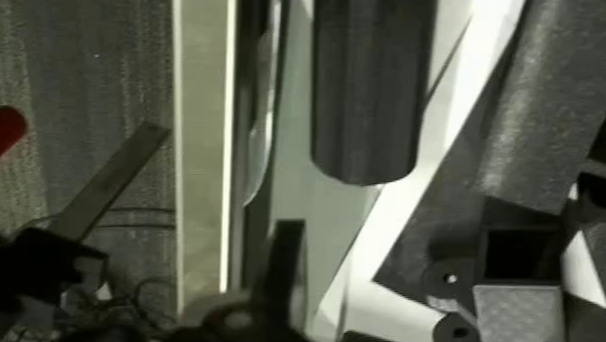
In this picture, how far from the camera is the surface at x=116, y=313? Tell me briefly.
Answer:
Close to 148.1 centimeters.
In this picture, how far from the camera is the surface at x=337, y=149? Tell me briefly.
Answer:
Close to 24.9 centimeters.
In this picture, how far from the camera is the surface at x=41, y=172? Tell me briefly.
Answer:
Close to 136.5 centimeters.
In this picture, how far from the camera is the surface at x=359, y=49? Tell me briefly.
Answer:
Close to 22.7 centimeters.
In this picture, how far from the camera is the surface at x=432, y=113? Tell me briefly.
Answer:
Close to 27.1 centimeters.
